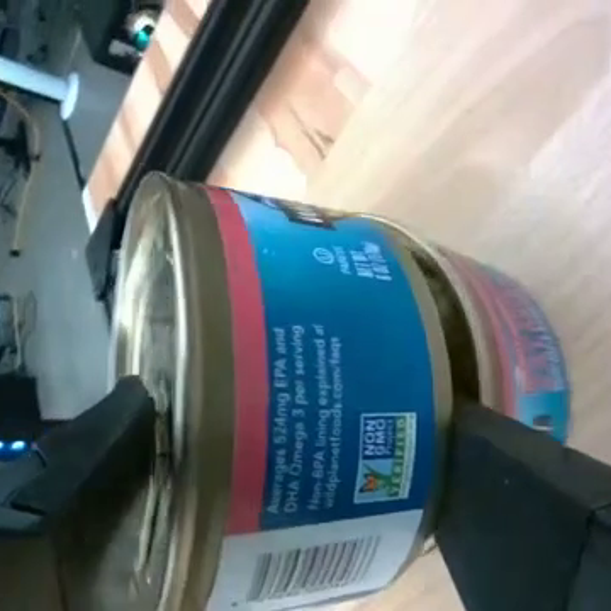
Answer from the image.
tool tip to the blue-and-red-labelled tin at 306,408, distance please Approximately 25mm.
